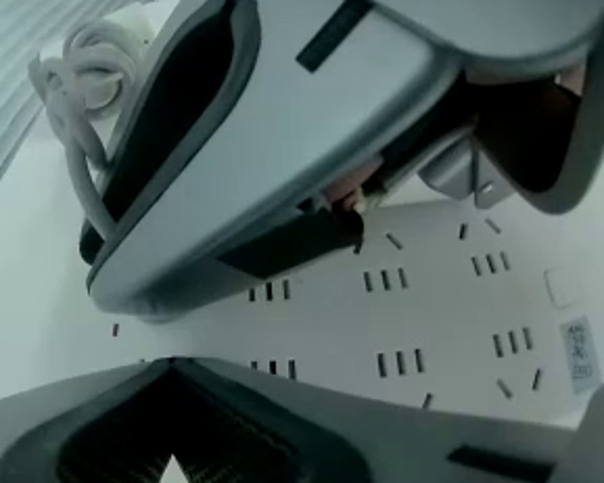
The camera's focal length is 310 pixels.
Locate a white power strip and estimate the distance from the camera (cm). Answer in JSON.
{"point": [442, 308], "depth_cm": 14}

